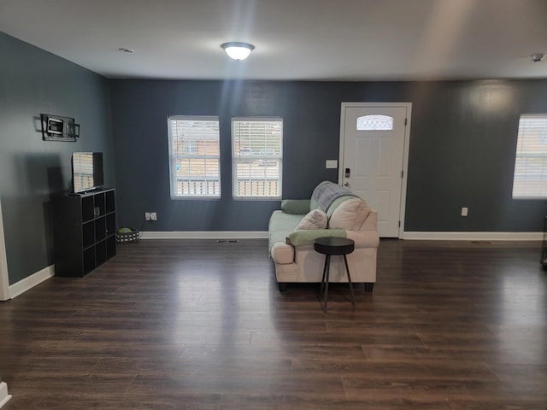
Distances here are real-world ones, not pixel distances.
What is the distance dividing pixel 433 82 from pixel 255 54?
2.95 meters

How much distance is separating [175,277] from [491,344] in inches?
117

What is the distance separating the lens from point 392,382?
2084mm

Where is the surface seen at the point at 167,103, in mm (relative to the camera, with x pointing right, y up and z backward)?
(-1618, 1540, -5250)

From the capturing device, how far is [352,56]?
3.82 metres

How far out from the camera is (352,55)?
3.75 m

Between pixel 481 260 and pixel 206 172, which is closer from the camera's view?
pixel 481 260

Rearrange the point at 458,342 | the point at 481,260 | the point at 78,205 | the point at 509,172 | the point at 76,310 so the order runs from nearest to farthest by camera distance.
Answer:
the point at 458,342, the point at 76,310, the point at 78,205, the point at 481,260, the point at 509,172

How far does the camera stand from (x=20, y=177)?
3.35 m

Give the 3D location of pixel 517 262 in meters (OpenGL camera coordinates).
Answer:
(3.08, -0.73, -4.36)

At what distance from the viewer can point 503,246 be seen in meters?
5.07

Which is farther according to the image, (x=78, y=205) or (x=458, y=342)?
(x=78, y=205)

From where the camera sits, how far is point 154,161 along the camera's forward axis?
537 centimetres

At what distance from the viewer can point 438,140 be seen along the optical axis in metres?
5.30

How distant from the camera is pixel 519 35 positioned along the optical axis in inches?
121

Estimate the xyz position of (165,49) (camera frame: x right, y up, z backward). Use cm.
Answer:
(-113, 162, -361)

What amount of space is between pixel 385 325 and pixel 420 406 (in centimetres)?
92

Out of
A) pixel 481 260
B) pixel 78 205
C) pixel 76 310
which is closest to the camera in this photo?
pixel 76 310

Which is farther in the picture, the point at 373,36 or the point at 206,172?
the point at 206,172

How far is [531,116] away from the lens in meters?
5.21

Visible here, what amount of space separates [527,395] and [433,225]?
147 inches

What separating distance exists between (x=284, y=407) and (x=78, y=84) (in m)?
4.38

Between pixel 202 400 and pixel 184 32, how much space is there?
2863mm
